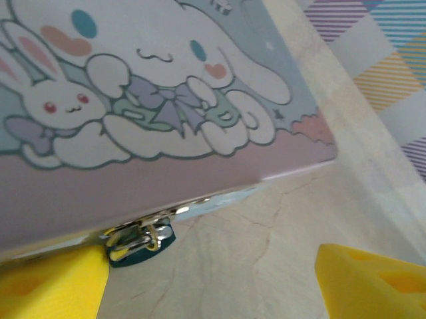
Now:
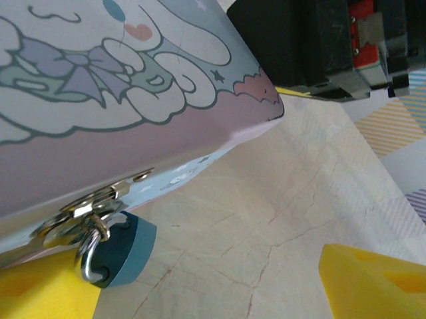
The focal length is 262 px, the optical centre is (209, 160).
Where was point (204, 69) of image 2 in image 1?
moved
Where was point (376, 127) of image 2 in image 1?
[374, 82]
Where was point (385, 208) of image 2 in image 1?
[381, 159]
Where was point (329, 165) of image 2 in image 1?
[329, 121]
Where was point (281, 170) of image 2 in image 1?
hidden
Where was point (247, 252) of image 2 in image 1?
[262, 199]
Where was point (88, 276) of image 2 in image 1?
moved
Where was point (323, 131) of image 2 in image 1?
[323, 88]
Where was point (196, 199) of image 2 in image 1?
hidden
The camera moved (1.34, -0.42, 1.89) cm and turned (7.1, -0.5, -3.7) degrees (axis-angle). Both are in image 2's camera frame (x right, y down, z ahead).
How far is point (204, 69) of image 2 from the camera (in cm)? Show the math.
Same point in image 1: it moved, so can't triangulate
Estimated depth ≈ 8.5 cm
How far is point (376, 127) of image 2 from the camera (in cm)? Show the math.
Same point in image 1: (374, 82)
Lens distortion: small
Corrected for the turn = (374, 82) rotated by (-7.1, 0.5, 3.7) degrees = (376, 126)
Disparity in y = 126 - 127 = -1 px, too small to triangulate
Estimated depth ≈ 52.0 cm
